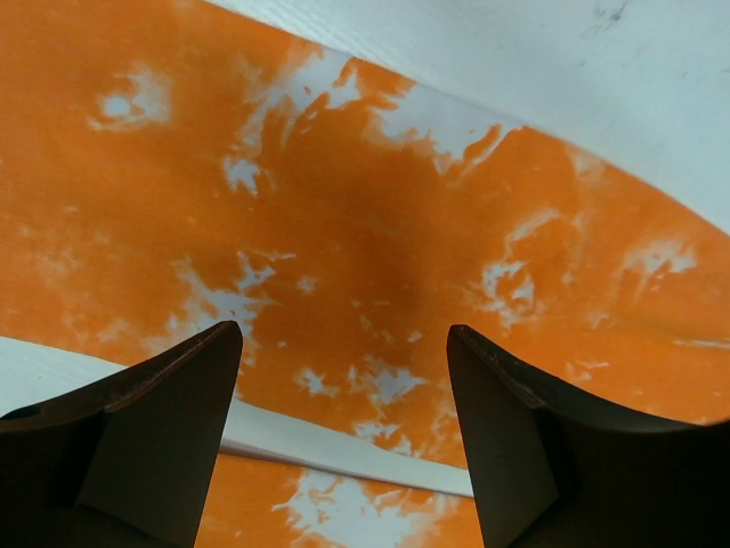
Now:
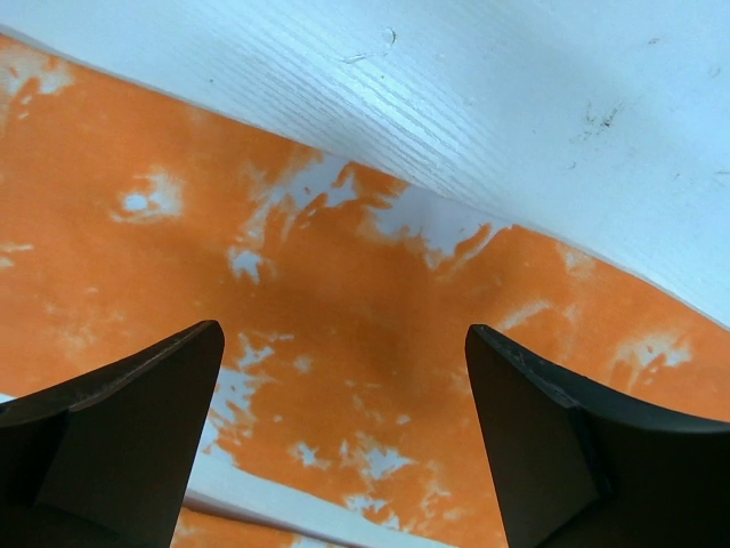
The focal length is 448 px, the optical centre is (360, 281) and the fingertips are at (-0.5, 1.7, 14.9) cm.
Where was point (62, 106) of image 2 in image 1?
out of view
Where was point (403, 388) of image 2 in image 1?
[413, 303]
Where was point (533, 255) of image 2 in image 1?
[542, 158]
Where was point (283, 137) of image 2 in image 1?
[279, 29]
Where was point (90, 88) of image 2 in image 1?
out of view
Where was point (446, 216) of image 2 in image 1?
[455, 116]
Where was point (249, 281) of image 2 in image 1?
[246, 194]
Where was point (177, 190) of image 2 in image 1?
[163, 91]
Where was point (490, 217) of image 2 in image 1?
[500, 117]
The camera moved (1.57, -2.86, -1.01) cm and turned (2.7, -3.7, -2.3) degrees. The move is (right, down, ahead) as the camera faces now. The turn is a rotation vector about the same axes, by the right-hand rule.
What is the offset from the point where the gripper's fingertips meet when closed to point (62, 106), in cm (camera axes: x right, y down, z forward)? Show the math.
Same point in image 1: out of view, so can't triangulate
Depth ≈ 17.4 cm
Right of the camera ≈ -11.8 cm
Down from the camera ≈ -6.9 cm
Offset = (right, down, depth) - fingertips = (-11.8, -6.9, 17.4) - (-0.5, 1.7, 14.9) = (-11.3, -8.6, 2.5) cm
Between the fingers? no
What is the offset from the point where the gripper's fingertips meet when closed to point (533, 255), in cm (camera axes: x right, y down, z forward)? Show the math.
Same point in image 1: (542, 158)
Lens distortion: small
Without the rotation = (542, 158) rotated by (-2.7, 3.7, 2.3) degrees = (579, 185)
Parallax in y = 185 - 255 = -70 px
Pixels from centre = 185 - 281 = -96 px
Depth = (focal length · move down - pixels from centre · move ahead) / parallax = (448 · (-2.86) - (-96) · (-1.01)) / (-70) = (-1281.28 - 96.96) / (-70) = -1378.24 / (-70) = 19.7 cm
Right of the camera = (x - centre x) · depth / focal length = (533 - 360) · 19.7 / 448 = 7.6 cm
Down from the camera = (y - centre y) · depth / focal length = (255 - 281) · 19.7 / 448 = -1.1 cm
Offset = (right, down, depth) - fingertips = (7.6, -1.1, 19.7) - (-0.5, 1.7, 14.9) = (8.1, -2.8, 4.8) cm
Between the fingers? no
